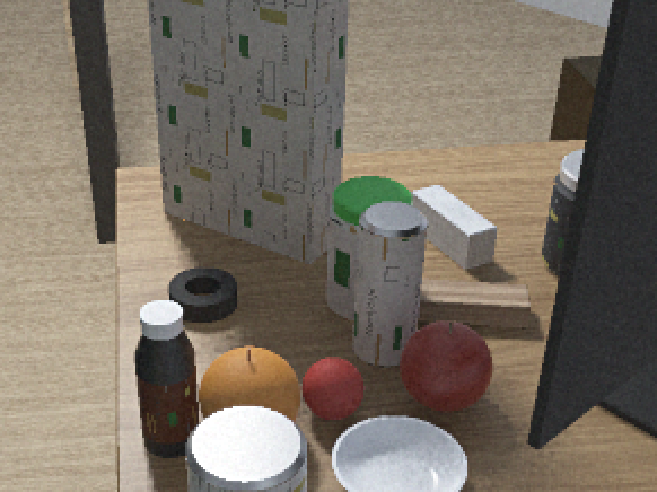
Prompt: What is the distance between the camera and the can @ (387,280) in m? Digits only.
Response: 0.789

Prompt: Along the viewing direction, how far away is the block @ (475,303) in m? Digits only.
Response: 0.884

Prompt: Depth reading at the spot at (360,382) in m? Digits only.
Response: 0.767

